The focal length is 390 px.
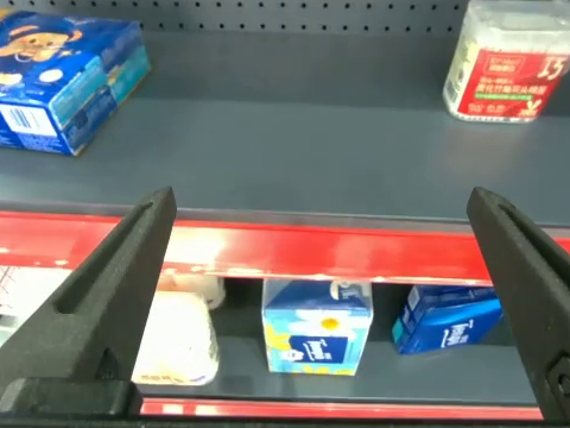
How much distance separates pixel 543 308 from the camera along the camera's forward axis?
0.087 metres

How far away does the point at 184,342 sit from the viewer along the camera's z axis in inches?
20.38

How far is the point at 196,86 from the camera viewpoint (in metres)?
0.393

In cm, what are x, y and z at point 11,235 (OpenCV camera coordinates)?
(-19.0, 1.5, 27.5)

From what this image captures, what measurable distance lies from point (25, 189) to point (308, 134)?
0.735 feet

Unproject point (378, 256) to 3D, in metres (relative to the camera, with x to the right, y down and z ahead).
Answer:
(0.067, 0.030, 0.277)

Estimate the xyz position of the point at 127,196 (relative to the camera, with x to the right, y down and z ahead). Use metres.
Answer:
(-0.114, -0.013, 0.288)

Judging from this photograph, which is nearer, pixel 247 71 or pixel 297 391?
pixel 247 71

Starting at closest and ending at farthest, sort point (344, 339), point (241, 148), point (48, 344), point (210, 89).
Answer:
point (48, 344), point (241, 148), point (210, 89), point (344, 339)

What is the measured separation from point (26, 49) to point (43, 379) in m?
0.358

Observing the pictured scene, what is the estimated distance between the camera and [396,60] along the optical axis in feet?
1.421

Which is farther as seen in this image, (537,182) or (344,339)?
(344,339)

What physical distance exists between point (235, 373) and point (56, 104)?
0.479 metres

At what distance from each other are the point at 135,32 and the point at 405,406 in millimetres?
607

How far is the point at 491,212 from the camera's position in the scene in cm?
11.3

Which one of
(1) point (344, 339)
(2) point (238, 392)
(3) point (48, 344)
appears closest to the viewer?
(3) point (48, 344)

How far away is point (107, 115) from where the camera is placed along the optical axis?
35.0 centimetres

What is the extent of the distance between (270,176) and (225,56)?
0.666 ft

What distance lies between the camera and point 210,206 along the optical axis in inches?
11.13

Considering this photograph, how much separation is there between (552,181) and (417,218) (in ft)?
0.408

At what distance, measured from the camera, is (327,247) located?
0.912 ft

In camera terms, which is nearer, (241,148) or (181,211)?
(181,211)

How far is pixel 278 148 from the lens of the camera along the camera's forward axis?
1.081ft
